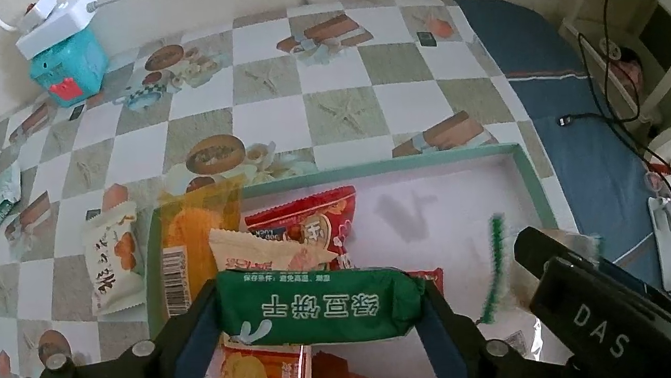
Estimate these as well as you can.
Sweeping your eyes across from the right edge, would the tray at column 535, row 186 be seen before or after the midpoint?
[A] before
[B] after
A
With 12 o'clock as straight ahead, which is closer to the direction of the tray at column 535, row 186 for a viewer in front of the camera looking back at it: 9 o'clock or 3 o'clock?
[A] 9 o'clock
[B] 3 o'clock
A
